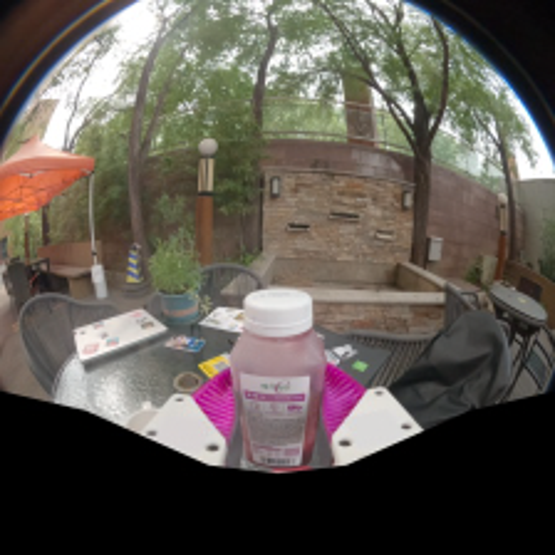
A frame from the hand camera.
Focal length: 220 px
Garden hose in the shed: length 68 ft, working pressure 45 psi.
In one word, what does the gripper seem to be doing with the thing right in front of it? Grasping
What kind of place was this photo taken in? It's an outdoor patio with tables, chairs, trees and a stone wall.
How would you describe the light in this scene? Soft, natural daylight
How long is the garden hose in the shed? 68 ft
Of the two, the point at (x=112, y=392) and the dark table at (x=149, y=372), which is closest to the camera? The point at (x=112, y=392)
distance camera the point at (x=261, y=224)
Give it in feet. Approximately 11.2 feet
